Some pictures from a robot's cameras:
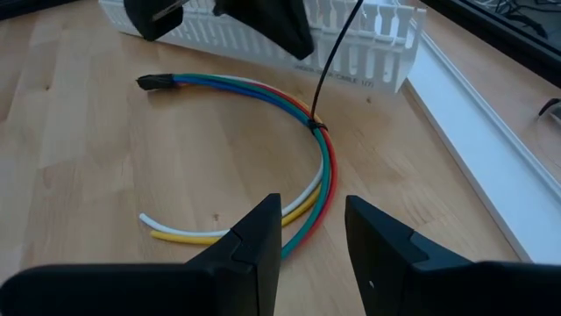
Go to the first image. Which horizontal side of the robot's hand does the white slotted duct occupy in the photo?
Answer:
Right.
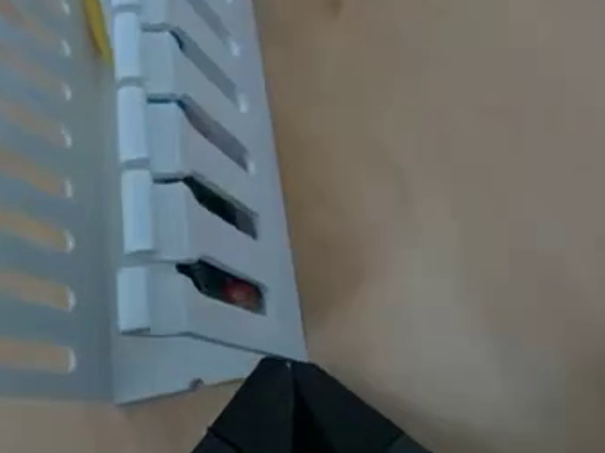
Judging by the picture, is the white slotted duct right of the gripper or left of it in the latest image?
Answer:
Left.
